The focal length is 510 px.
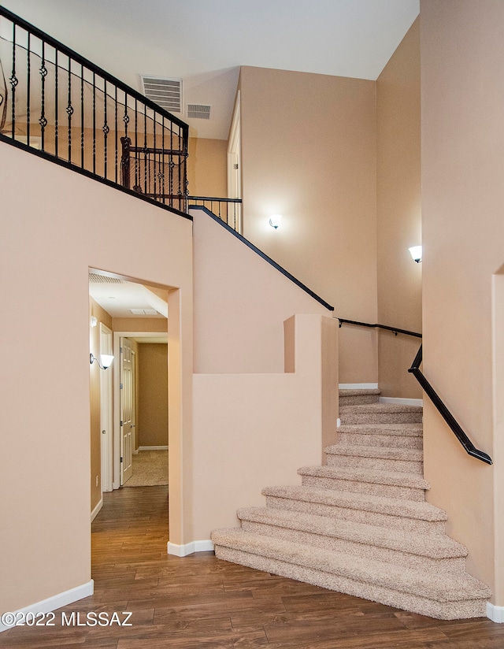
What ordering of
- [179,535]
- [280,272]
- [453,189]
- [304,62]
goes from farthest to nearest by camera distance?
[304,62]
[280,272]
[179,535]
[453,189]

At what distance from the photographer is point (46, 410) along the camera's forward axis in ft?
11.3

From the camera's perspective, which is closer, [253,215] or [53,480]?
[53,480]

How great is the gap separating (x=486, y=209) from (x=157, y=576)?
3588mm

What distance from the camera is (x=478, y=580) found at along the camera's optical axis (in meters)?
3.28

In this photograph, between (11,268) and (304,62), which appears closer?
(11,268)

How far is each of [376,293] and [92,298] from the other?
374cm

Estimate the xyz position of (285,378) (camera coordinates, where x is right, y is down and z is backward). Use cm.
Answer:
(31, 50, -472)

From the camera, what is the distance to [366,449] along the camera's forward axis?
15.0ft

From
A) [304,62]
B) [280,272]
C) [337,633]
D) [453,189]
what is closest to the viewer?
[337,633]

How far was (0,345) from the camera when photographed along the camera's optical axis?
3207 mm

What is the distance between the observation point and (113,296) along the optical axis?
6051 mm

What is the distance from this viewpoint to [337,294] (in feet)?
22.8

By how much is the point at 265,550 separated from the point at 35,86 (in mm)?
6283

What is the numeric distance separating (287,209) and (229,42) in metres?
2.21

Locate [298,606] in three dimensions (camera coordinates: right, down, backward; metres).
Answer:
(0.31, 1.89, -3.42)

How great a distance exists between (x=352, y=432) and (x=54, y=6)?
582 centimetres

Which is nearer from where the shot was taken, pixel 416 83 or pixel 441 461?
pixel 441 461

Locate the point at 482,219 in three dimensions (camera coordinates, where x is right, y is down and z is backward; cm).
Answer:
(149, -68, -330)

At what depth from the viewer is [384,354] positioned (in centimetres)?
669

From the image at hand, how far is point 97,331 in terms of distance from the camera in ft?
21.6

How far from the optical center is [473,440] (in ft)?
11.1

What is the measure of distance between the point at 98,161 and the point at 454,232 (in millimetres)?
6486
